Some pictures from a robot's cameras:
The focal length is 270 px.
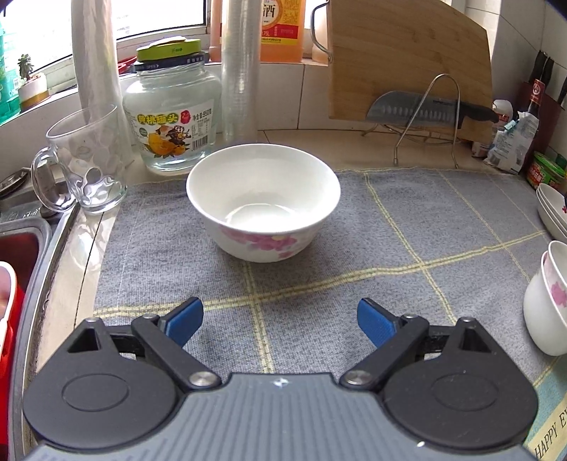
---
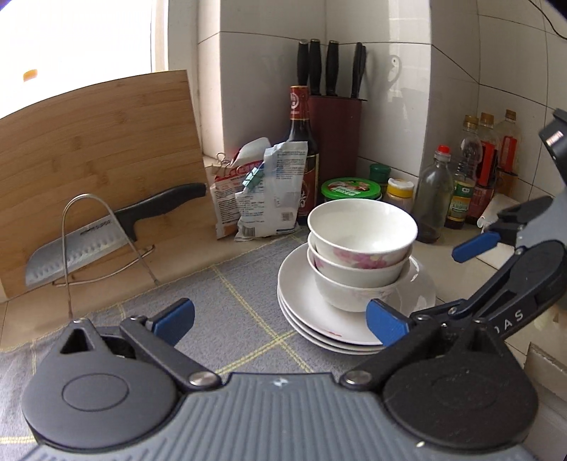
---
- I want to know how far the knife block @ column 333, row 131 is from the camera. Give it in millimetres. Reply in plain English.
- 439 mm from the camera.
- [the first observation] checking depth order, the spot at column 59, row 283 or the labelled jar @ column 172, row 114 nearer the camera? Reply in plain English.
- The spot at column 59, row 283 is the nearer one.
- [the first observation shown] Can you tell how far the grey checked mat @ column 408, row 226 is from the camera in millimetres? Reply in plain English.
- Its depth is about 244 mm.
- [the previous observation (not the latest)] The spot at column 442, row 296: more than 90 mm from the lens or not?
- Yes.
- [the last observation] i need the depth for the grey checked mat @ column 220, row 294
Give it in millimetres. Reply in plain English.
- Roughly 326 mm.
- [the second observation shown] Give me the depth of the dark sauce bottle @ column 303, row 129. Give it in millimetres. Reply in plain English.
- Estimated at 406 mm.
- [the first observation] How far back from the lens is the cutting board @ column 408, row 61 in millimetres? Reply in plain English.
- Roughly 274 mm from the viewpoint.
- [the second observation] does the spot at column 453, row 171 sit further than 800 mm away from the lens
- No.
